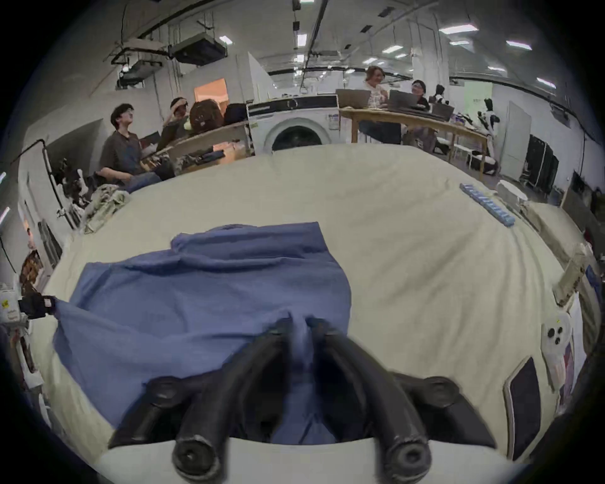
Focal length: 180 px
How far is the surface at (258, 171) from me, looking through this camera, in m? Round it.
0.53 m
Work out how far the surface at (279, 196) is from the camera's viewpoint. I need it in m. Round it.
0.37 m
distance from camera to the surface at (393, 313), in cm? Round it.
16 cm
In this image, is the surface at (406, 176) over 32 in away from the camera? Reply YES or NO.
NO
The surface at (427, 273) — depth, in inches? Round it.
7 in
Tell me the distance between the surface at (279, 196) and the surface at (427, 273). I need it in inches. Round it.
12 in
